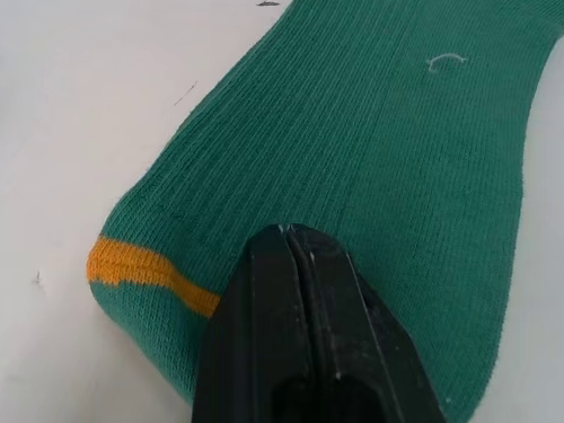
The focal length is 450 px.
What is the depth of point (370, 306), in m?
0.069
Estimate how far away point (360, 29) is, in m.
0.137
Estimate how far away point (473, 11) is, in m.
0.143
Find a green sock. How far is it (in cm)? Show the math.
Location: (367, 125)
Endpoints: (191, 114), (519, 209)
Apparent size = sqrt((519 - 191)^2 + (209 - 114)^2) = 341 px
Actual size ≈ 8.1 cm
Distance = focal length * actual size / apparent size = 450 * 8.1 / 341 = 10.7 cm
